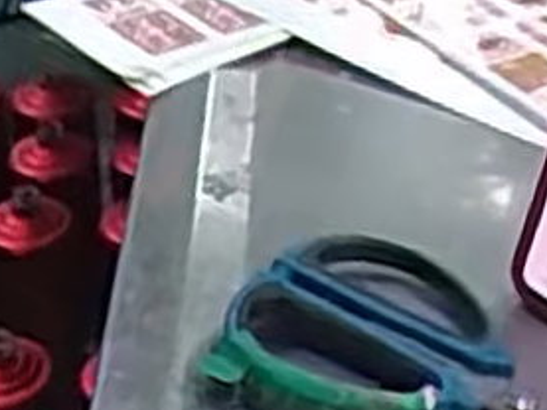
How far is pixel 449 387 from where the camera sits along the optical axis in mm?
460

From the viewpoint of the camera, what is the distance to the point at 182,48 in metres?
0.63

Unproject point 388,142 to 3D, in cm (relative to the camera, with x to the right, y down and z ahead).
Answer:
(4.8, -2.6, 61.3)

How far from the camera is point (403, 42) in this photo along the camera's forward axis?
656mm

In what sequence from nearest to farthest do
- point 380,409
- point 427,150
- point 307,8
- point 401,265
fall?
point 380,409 < point 401,265 < point 427,150 < point 307,8

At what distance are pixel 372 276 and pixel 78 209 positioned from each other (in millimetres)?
804

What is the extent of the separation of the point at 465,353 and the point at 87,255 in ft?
2.55

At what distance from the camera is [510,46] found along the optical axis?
2.199 feet

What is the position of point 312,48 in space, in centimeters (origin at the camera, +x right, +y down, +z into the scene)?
(1.8, -7.1, 65.7)

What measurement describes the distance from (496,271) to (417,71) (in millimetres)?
126

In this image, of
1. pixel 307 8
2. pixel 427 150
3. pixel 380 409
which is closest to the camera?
pixel 380 409

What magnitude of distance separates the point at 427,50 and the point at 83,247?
2.056ft

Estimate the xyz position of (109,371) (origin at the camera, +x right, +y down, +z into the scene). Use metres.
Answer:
(-0.051, 0.052, 0.462)

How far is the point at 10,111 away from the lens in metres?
1.41

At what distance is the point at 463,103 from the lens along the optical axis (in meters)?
0.64

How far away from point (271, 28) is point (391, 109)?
68 mm

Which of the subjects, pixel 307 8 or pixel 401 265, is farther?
pixel 307 8

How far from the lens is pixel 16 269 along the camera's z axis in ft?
4.04

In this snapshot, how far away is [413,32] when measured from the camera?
665mm

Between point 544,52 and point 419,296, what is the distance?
8.56 inches

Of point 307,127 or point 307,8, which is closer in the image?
point 307,127

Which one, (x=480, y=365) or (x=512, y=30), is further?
(x=512, y=30)

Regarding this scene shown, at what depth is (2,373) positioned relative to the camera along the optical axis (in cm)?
109.5
